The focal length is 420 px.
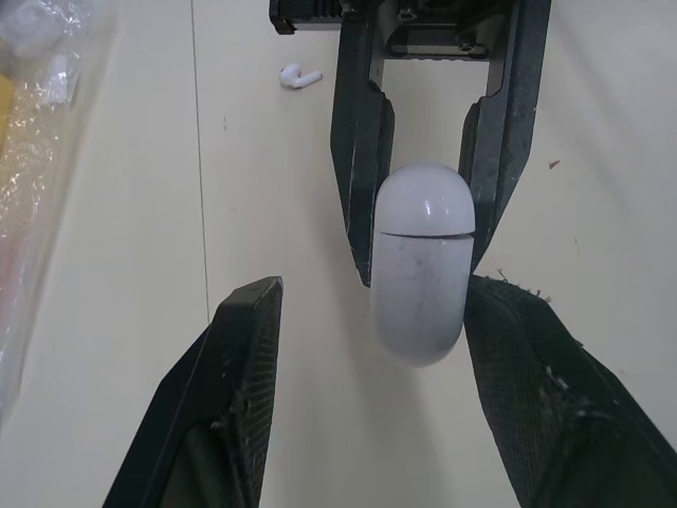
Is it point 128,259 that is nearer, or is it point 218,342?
point 218,342

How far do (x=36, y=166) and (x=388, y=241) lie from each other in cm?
38.5

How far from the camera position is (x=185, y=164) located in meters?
0.32

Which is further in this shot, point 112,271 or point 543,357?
point 112,271

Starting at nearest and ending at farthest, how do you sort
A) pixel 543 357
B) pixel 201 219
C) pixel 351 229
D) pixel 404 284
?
pixel 543 357, pixel 404 284, pixel 351 229, pixel 201 219

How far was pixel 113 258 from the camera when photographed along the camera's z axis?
31.1cm

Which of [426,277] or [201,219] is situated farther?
[201,219]

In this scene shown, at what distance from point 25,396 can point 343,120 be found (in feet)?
1.05

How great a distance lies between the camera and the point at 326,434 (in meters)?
0.22

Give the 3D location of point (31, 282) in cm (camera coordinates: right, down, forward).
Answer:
(-24.3, 2.1, 32.1)

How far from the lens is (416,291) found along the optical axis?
0.276 ft

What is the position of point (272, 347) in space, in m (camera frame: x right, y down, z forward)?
(-0.013, 0.018, 0.082)

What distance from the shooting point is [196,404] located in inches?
2.41

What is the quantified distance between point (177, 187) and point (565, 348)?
0.30 meters

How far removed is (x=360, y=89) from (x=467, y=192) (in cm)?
4.3

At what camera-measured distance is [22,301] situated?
31.5 cm

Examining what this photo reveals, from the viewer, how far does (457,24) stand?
0.11 m

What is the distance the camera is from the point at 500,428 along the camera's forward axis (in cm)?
7.8

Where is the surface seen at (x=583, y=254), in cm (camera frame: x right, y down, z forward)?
(12.8, 0.0, 21.8)

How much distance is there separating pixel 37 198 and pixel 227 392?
372mm

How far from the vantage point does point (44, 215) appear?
0.34 m

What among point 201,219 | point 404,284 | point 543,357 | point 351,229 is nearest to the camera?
point 543,357

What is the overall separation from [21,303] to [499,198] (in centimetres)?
35.9
